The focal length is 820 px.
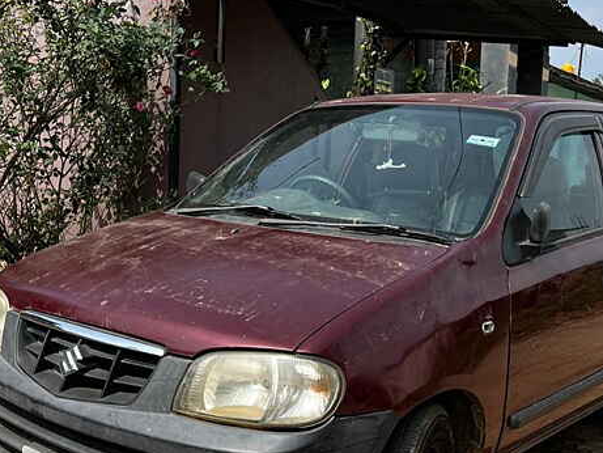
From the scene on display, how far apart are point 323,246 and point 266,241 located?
0.23 m

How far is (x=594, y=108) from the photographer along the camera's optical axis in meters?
4.11

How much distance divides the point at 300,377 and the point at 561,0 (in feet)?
22.8

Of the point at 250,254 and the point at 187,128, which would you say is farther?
the point at 187,128

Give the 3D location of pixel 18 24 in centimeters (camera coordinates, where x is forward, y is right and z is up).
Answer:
(565, -191, 137)

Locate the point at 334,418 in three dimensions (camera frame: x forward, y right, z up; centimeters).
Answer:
(230, 9, -54)

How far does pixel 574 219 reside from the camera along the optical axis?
3638 millimetres

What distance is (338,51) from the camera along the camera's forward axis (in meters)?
9.19

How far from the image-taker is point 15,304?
112 inches

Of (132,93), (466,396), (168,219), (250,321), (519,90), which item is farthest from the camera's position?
(519,90)

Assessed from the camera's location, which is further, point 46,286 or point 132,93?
point 132,93

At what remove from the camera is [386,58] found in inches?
381

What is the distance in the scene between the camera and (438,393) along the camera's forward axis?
2.65m

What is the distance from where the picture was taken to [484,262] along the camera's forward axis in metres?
2.96

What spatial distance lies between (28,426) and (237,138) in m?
5.18

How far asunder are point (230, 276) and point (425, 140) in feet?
4.16

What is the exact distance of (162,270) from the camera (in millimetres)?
2787

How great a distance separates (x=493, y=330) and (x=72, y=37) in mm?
3921

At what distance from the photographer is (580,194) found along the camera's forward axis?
3754 millimetres

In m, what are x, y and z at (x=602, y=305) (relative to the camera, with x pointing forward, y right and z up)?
(3.60, 1.34, -0.35)

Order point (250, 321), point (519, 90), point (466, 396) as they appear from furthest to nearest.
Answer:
point (519, 90), point (466, 396), point (250, 321)

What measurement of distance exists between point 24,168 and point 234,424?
4154 mm
